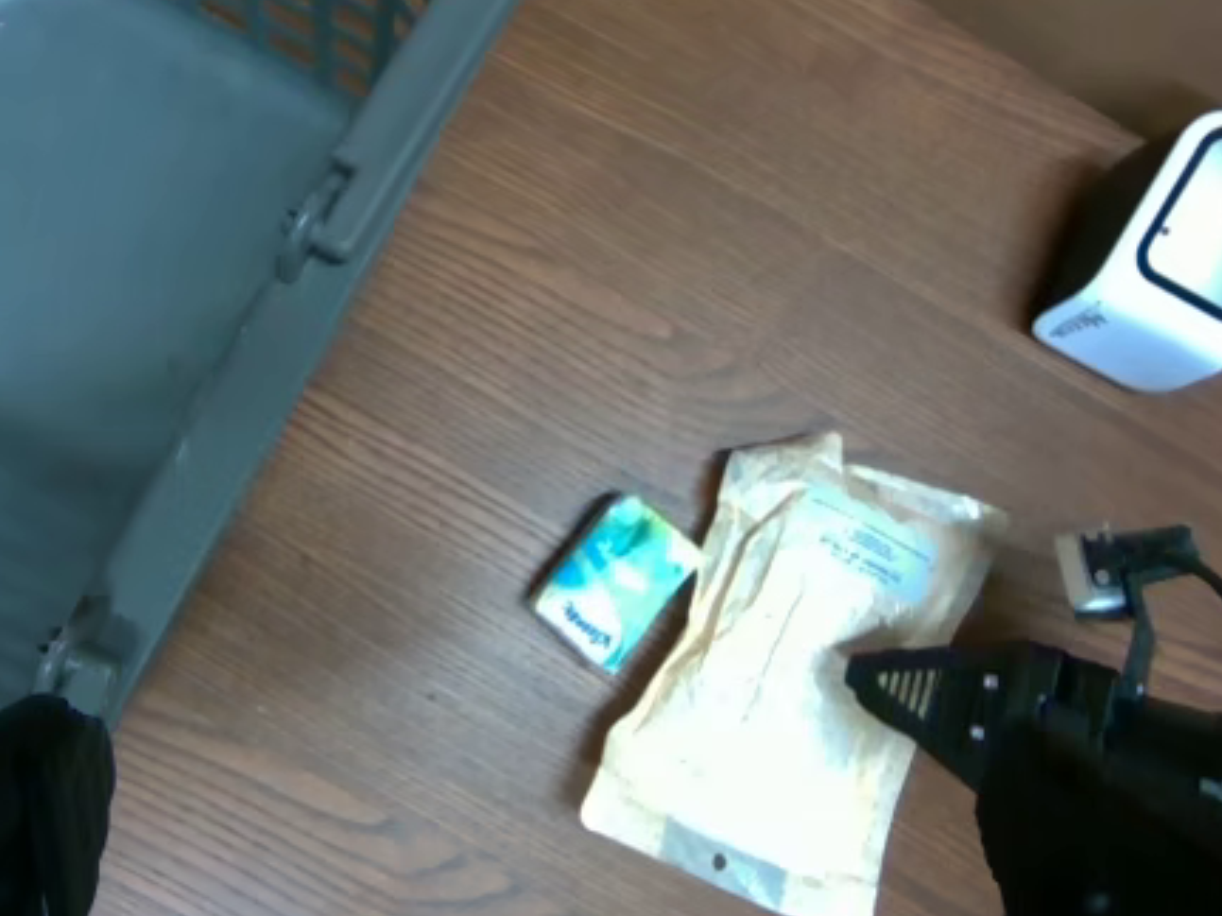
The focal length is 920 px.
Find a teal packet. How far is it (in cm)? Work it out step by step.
Position in the image: (628, 565)
Edges: (567, 643), (662, 519)
Span in pixels = √((662 - 567)² + (643 - 519)²) = 156 px
Physical span ≈ 7.4 cm
Distance from the camera = focal length × physical span / span in pixels = 920 × 7.4 / 156 = 43.6 cm
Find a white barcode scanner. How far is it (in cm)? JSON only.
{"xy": [1200, 216], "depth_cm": 45.8}
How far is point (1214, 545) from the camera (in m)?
0.52
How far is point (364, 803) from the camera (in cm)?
43.8
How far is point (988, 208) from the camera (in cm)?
52.8
